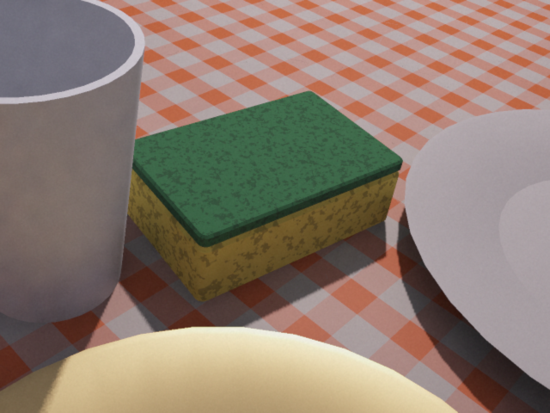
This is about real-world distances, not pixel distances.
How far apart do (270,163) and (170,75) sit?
14.8 centimetres

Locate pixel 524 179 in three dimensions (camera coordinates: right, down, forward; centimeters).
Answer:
(13.0, -1.4, 33.4)

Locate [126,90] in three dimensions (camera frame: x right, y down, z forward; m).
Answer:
(-0.044, -0.034, 0.190)

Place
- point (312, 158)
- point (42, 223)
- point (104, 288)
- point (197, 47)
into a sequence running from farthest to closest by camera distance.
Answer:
point (197, 47) → point (312, 158) → point (104, 288) → point (42, 223)

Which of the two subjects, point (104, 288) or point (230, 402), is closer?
point (230, 402)

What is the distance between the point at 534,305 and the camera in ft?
0.863

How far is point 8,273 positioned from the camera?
0.709ft

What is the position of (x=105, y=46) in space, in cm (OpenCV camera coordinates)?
(-5.9, -5.6, 22.3)

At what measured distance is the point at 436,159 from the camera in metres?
0.320

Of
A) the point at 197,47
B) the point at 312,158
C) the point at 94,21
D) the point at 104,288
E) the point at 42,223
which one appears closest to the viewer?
the point at 42,223

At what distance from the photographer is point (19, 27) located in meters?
0.224

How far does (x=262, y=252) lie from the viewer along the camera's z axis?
0.838 feet

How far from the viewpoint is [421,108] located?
15.38 inches

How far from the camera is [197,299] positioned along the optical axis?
0.251m

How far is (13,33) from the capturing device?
22.4 centimetres

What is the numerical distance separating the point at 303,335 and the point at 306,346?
0.025m

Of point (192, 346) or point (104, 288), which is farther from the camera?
point (104, 288)

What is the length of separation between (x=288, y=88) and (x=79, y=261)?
20.8cm

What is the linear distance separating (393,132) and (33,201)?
8.94 inches

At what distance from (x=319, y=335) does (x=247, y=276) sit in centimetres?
3.7

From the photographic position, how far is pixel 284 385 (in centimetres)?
21.2

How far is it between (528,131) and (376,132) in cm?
8.3

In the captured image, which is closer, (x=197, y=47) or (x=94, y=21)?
(x=94, y=21)
